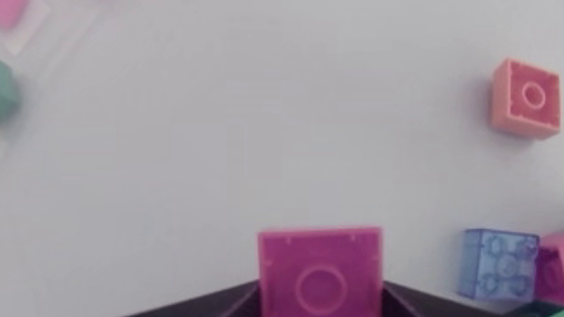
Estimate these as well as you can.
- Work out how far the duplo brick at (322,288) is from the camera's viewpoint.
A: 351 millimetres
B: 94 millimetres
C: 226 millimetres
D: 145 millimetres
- B
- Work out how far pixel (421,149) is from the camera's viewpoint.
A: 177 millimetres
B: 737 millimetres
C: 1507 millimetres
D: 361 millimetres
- A
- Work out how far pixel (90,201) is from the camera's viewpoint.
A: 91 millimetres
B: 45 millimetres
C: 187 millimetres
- C
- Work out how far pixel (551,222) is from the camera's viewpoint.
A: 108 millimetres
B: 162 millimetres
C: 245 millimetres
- B
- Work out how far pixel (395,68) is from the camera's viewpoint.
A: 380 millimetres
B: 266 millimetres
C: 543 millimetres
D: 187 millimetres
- D
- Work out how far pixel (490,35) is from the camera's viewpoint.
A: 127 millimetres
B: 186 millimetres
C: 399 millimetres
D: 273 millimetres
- B
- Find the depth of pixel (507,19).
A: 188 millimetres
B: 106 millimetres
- A
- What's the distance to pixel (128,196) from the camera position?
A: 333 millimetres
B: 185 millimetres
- B
